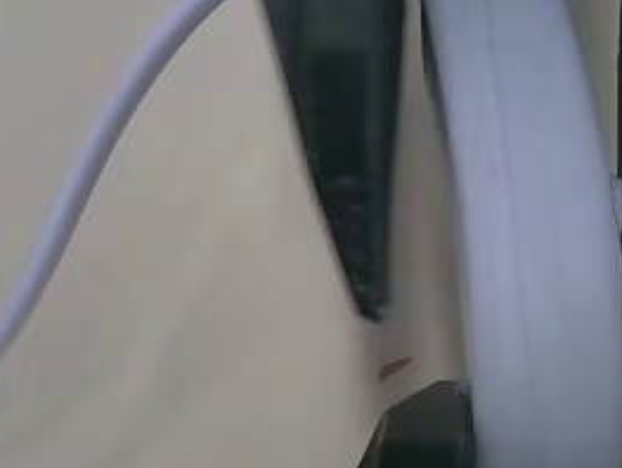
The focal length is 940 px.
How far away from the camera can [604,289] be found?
0.07 m

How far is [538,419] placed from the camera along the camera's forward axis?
0.241ft

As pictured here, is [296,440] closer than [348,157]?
No

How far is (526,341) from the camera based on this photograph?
0.07 meters

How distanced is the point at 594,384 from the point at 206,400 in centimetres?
11.9

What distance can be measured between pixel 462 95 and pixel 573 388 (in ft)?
0.09

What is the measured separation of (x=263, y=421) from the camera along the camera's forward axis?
176 mm

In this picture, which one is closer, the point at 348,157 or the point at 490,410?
the point at 490,410

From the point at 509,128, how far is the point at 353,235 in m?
0.03

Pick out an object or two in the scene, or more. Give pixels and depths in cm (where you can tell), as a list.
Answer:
- switch (528, 308): 7.5 cm
- cord (53, 251)

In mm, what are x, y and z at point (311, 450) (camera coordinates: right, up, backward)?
(0, -40, -170)

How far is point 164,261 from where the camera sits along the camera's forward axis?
7.94 inches

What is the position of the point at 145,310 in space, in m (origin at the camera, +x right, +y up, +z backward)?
(-0.033, -0.016, -0.198)

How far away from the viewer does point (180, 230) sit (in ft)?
0.67

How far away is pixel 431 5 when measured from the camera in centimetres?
8.8

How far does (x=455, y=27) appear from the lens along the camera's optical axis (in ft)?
0.28
